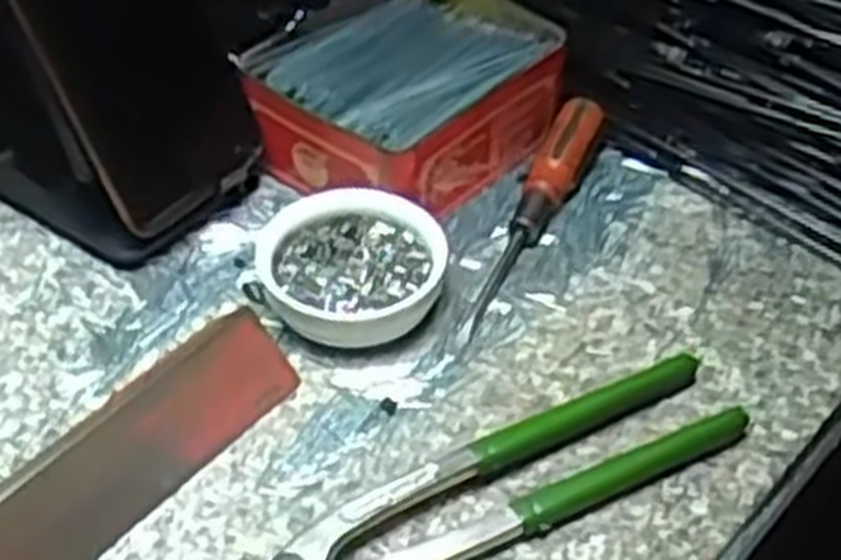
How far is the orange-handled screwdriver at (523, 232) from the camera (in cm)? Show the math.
Edge pixels: (595, 102), (457, 350)
Real size parallel to the image plane ≈ 11.9 cm
Size in pixels = sqrt((595 - 457)^2 + (350 - 102)^2) = 284 px
Focal length ≈ 1200 px
Depth = focal length * real size / size in pixels = 1200 * 11.9 / 284 = 50.3 cm
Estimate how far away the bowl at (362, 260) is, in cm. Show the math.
Edge pixels: (252, 269), (447, 269)
Real size parallel to the image plane ≈ 7.7 cm
Size in pixels = 447 - 252 = 195 px
Depth = focal length * real size / size in pixels = 1200 * 7.7 / 195 = 47.4 cm
